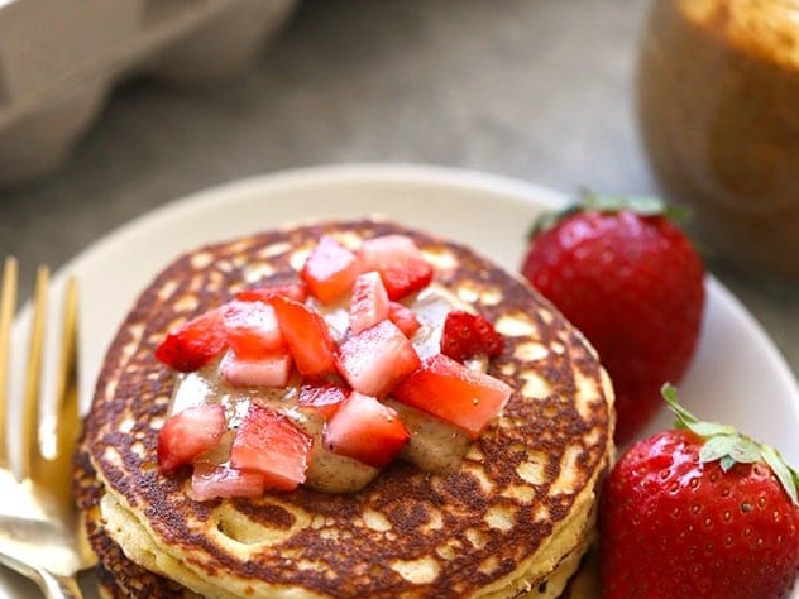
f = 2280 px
Q: Judging from the image, how far is the fork tine at x=34, y=382 from the green strawberry stem at x=611, y=206 (centimetres)? Return JSON.
A: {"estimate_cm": 11.9}
Q: How long is the green strawberry stem at x=611, y=206 (centimetres)? Return JSON.
A: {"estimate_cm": 3.1}
Q: The length of the whole strawberry at x=623, y=292 is what (centimetres)? Return JSON.
A: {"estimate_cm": 4.3}
